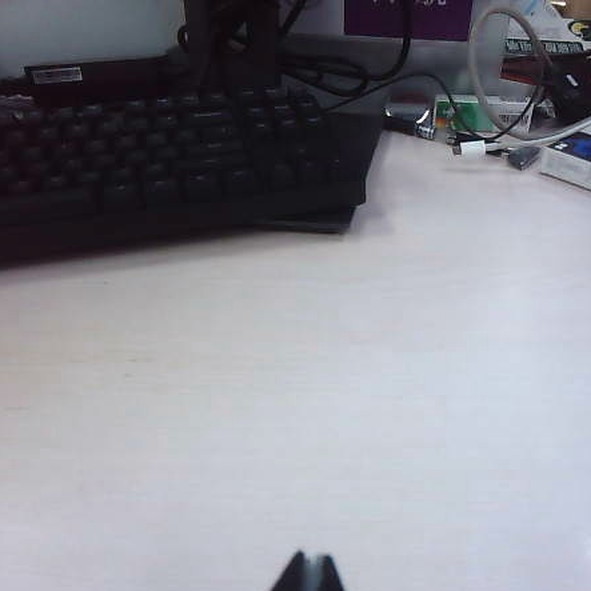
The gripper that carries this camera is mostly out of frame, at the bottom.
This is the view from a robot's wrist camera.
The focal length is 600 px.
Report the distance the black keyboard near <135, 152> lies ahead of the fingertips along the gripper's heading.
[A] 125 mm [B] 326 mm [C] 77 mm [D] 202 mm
[B] 326 mm
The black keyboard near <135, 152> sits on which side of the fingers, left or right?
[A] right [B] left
[B] left
